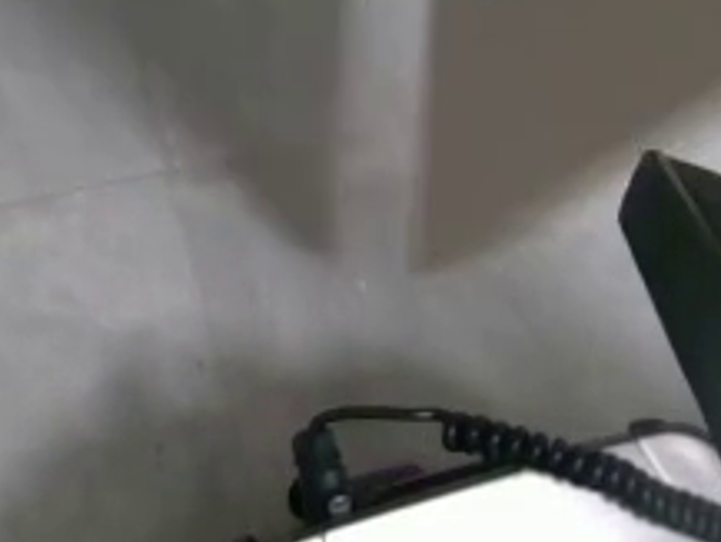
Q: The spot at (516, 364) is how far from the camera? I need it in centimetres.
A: 80.1 cm
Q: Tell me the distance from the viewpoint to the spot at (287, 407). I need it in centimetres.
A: 74.1 cm
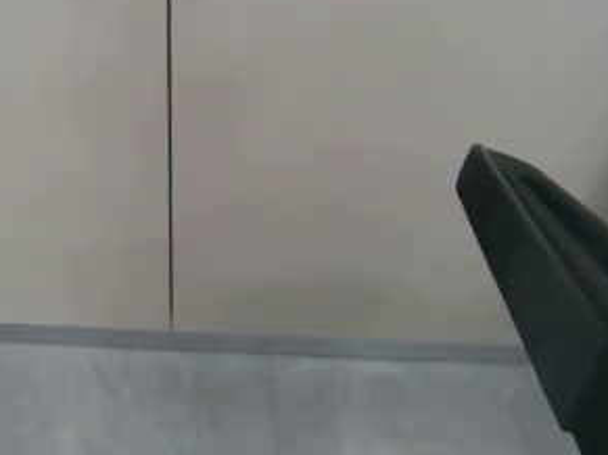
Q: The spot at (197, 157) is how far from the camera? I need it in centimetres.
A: 53.0 cm
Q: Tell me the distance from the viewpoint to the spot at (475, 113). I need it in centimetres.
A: 54.1 cm
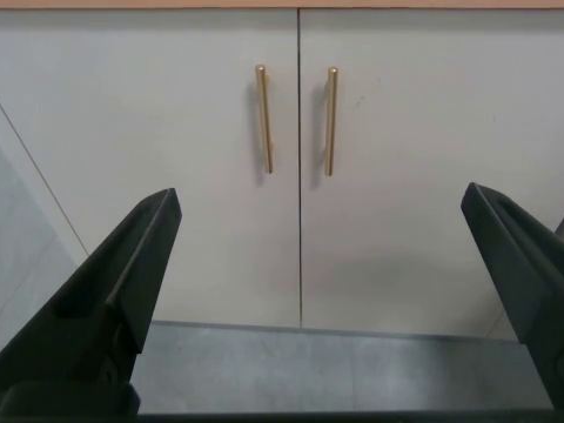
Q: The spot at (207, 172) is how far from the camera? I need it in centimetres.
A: 51.0 cm
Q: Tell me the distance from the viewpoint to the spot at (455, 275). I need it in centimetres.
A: 64.4 cm
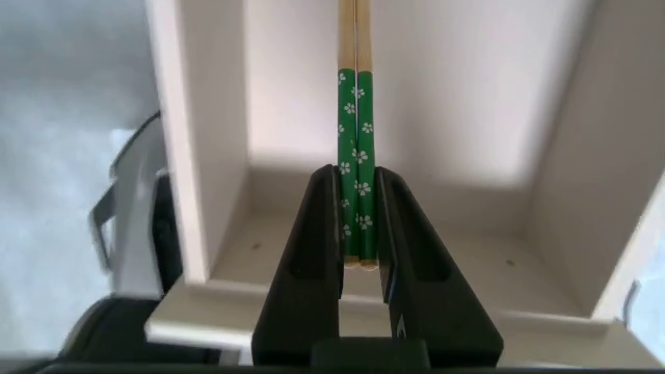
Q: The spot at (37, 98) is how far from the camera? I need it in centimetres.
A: 69.8 cm
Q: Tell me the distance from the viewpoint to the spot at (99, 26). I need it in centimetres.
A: 62.6 cm
